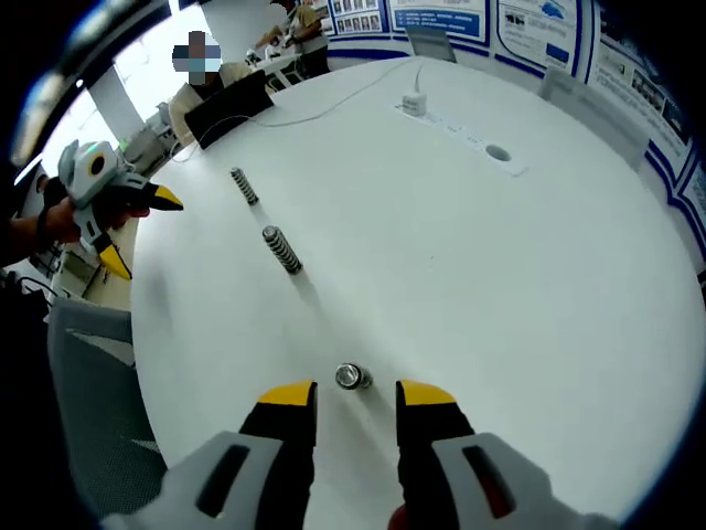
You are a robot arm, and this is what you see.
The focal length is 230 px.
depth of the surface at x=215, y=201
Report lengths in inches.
11.7 in

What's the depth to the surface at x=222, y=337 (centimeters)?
19.2 cm

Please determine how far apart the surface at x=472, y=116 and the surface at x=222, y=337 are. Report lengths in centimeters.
51.4 cm

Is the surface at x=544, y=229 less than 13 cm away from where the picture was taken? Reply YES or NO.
NO

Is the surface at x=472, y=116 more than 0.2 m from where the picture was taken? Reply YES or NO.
YES

